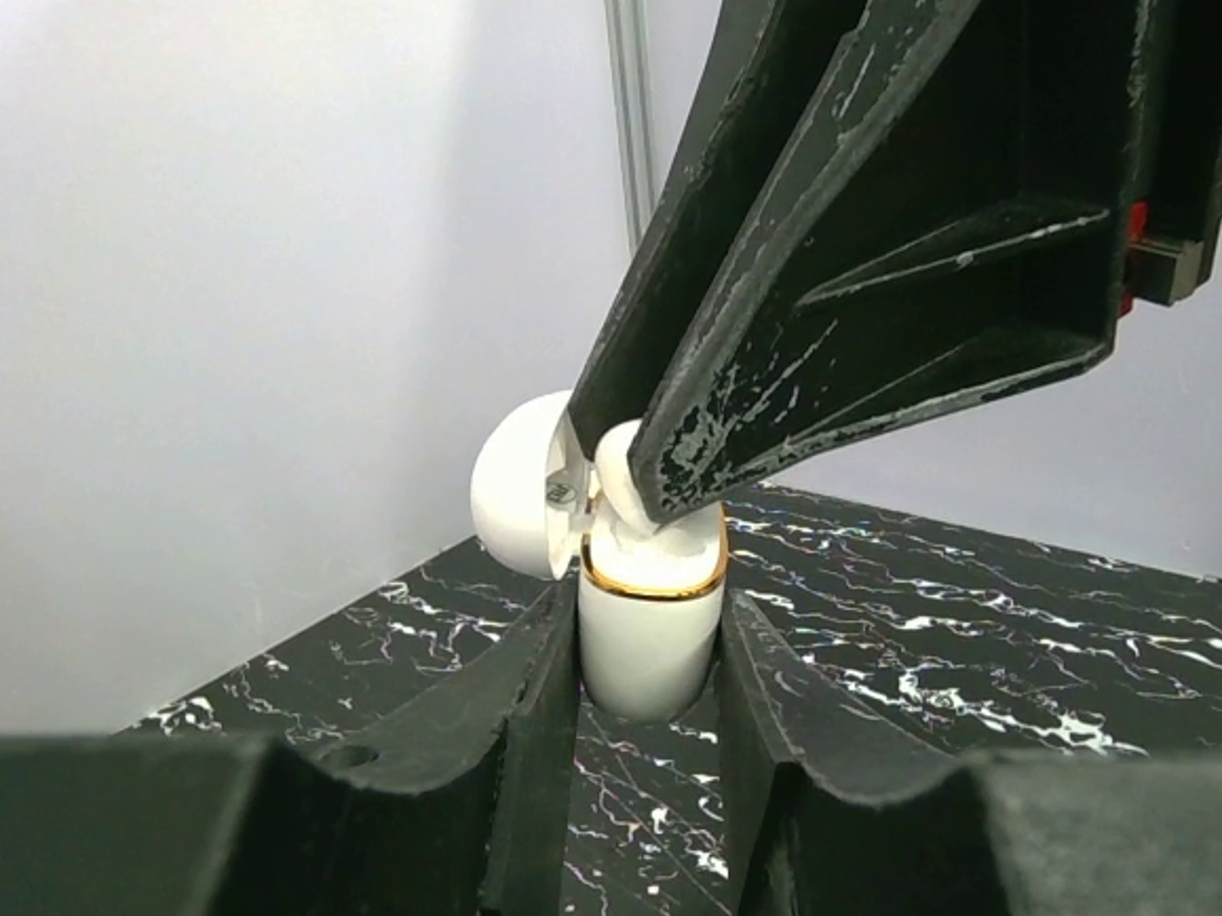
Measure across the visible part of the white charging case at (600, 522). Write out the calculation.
True span: about 5.1 cm
Opposite edges: (520, 409), (706, 673)
Span in pixels = sqrt((706 - 520)^2 + (673 - 409)^2) = 323 px
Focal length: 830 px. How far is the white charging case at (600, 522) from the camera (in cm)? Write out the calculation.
Distance = focal length * true span / span in pixels = 830 * 5.1 / 323 = 13.1 cm
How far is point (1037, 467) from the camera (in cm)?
81.0
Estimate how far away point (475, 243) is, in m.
0.820
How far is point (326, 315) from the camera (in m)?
0.711
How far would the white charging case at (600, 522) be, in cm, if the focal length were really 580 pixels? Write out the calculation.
Distance = focal length * true span / span in pixels = 580 * 5.1 / 323 = 9.2 cm
